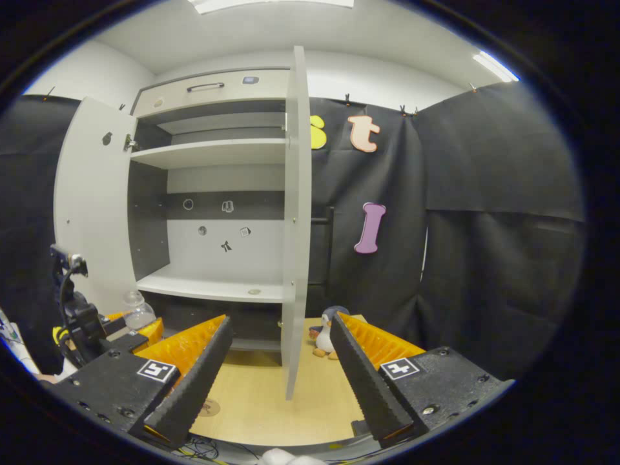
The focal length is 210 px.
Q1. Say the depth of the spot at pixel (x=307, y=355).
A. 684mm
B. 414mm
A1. A. 684mm

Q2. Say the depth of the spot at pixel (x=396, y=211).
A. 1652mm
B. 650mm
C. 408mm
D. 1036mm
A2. D. 1036mm

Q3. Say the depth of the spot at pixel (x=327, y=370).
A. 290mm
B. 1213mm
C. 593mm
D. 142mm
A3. C. 593mm

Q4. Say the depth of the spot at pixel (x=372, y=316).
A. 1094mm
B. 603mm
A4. A. 1094mm

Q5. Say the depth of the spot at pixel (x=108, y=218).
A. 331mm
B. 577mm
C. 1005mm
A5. A. 331mm

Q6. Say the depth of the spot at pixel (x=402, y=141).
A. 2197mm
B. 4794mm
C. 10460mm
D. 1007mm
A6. D. 1007mm

